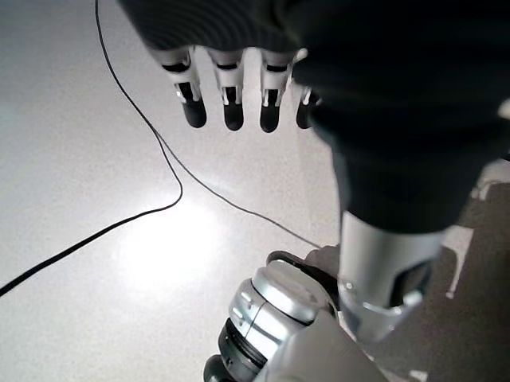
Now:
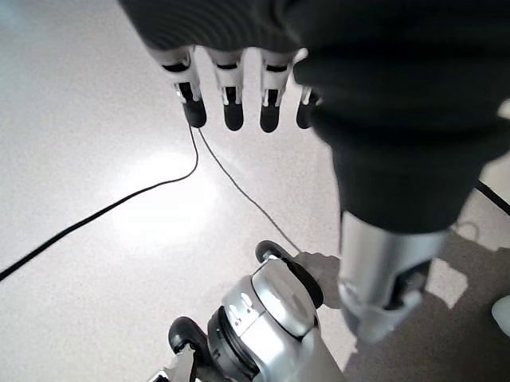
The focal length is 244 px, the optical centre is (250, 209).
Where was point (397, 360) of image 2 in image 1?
[444, 337]
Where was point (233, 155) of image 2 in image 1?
[218, 178]
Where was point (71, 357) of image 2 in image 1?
out of view
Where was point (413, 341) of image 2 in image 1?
[454, 311]
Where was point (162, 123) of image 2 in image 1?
[142, 167]
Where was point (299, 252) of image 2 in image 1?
[310, 253]
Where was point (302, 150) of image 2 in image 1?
[283, 153]
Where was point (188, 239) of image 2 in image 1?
[196, 273]
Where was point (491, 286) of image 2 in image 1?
out of view
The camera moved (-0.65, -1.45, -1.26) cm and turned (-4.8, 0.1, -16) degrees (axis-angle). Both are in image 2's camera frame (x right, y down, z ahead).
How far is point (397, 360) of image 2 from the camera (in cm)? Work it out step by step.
Same point in image 1: (444, 337)
Lens distortion: small
Without the rotation = (444, 337) rotated by (4.8, -0.1, 16) degrees = (396, 357)
Parallax in y = 357 - 360 = -3 px, too small to triangulate
Estimated depth: about 54.2 cm
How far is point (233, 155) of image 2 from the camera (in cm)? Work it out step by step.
Same point in image 1: (218, 178)
Lens distortion: small
Without the rotation = (218, 178) rotated by (4.8, -0.1, 16) degrees = (230, 149)
Parallax in y = 149 - 155 = -6 px, too small to triangulate
Estimated depth: about 67.0 cm
